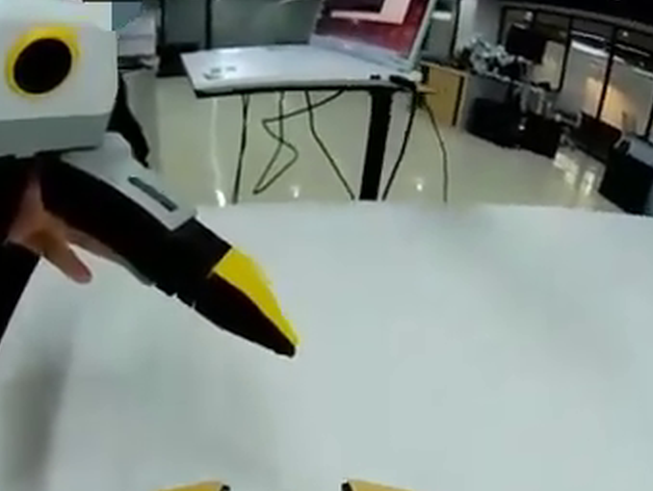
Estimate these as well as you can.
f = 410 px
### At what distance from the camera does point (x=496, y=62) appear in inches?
180.1 in.

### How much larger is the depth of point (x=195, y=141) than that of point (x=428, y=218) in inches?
109.0 in.

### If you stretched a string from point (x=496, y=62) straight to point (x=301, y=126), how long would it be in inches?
115.1 in.

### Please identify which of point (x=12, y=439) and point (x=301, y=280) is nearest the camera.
Point (x=12, y=439).

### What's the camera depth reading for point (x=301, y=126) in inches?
141.4 in.

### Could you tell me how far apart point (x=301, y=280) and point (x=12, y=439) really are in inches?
9.7 in.

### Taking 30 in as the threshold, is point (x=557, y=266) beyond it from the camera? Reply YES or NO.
NO.

